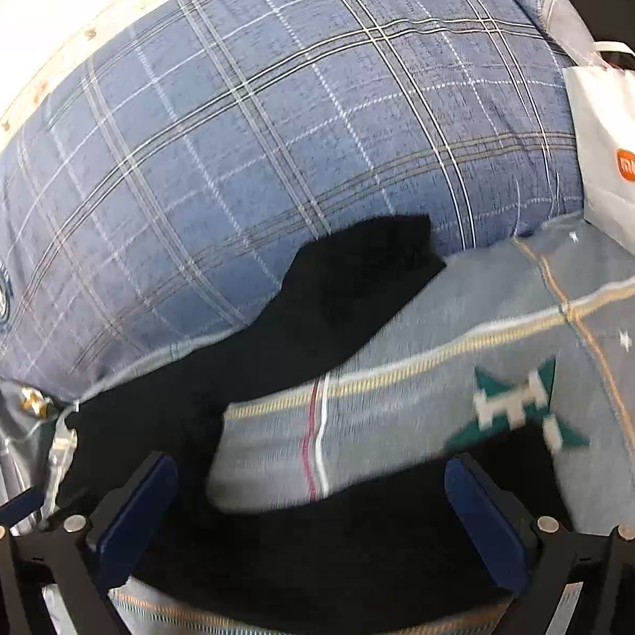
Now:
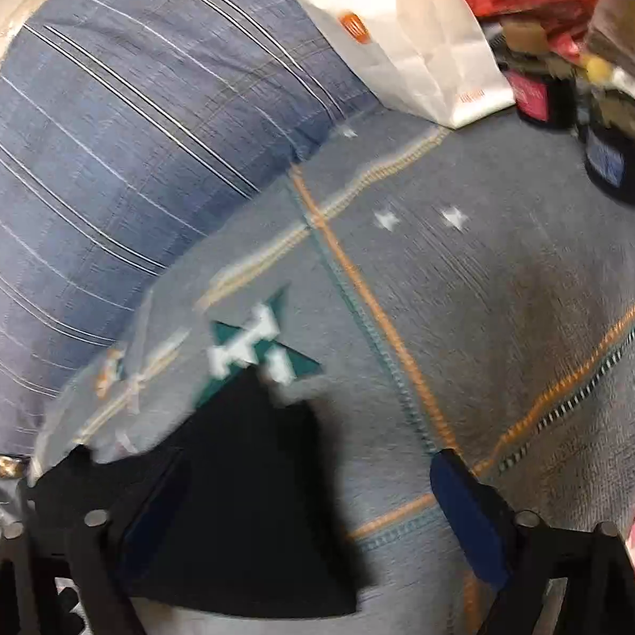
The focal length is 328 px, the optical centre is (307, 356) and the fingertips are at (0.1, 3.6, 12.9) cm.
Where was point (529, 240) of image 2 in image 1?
out of view
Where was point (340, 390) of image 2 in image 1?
[599, 470]
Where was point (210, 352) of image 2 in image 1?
[474, 398]
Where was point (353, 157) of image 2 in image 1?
[590, 266]
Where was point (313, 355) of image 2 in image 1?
[580, 434]
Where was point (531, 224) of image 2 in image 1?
out of view
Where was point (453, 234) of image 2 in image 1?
out of view
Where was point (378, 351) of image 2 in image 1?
[626, 448]
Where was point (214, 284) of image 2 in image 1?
[476, 330]
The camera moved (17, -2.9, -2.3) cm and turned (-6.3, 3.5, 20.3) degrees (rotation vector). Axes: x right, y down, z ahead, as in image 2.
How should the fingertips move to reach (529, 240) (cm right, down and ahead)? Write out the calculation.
Same point in image 1: out of view, so can't triangulate
Depth ≈ 14.4 cm
Right of the camera ≈ 12.4 cm
Down from the camera ≈ -6.5 cm
Offset = (right, down, depth) − fingertips = (12.4, -6.5, 14.4) − (0.1, 3.6, 12.9) = (12.3, -10.1, 1.5) cm
If I closed now, would that point be between the fingertips? no
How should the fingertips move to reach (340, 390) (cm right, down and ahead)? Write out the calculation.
Same point in image 1: (599, 470)
Lens distortion: too large to triangulate
Depth ≈ 17.5 cm
Right of the camera = (x − centre x) × depth / focal length = (340 − 307) × 17.5 / 328 = 1.8 cm
Down from the camera = (y − centre y) × depth / focal length = (390 − 356) × 17.5 / 328 = 1.8 cm
Offset = (right, down, depth) − fingertips = (1.8, 1.8, 17.5) − (0.1, 3.6, 12.9) = (1.7, -1.8, 4.6) cm
If I closed now, would that point be between the fingertips? no
